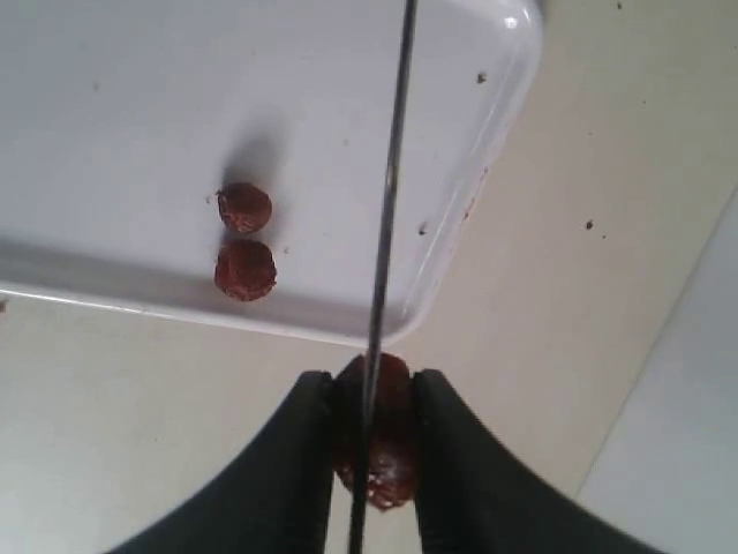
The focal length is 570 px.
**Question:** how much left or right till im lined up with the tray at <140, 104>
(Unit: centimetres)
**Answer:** left by 9.1 cm

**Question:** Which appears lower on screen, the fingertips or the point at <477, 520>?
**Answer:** the point at <477, 520>

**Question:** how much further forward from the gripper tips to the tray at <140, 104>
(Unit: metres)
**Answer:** 0.135 m

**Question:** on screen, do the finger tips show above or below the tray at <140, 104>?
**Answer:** below

